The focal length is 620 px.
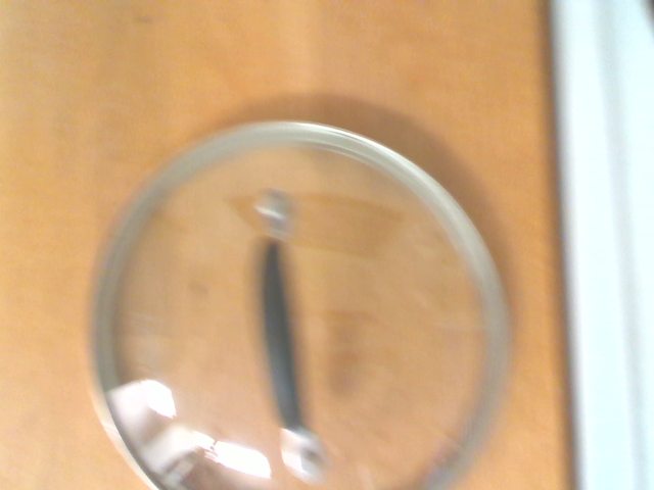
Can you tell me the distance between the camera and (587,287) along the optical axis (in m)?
0.267

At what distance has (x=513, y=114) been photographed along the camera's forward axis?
0.895ft

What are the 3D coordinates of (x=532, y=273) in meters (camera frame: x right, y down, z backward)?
(0.088, 0.015, -0.268)

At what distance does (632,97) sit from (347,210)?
0.133 meters

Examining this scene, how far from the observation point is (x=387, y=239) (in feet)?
0.886

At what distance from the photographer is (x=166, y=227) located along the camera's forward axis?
0.901 feet

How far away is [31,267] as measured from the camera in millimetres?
276

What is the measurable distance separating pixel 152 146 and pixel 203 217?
0.040 meters

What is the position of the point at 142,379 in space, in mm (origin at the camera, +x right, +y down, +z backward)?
(-81, 61, -270)

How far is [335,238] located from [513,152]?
8.6 centimetres

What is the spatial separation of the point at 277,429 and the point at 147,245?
0.098 meters

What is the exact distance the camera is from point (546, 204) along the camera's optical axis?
27.0 centimetres

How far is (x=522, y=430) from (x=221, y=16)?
0.224 metres

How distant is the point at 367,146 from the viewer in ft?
0.890

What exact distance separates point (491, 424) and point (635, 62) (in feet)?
0.556

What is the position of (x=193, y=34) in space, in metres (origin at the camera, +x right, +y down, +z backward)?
(-0.061, -0.093, -0.281)

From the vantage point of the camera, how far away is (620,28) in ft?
0.903

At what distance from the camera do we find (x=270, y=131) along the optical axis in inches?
10.74
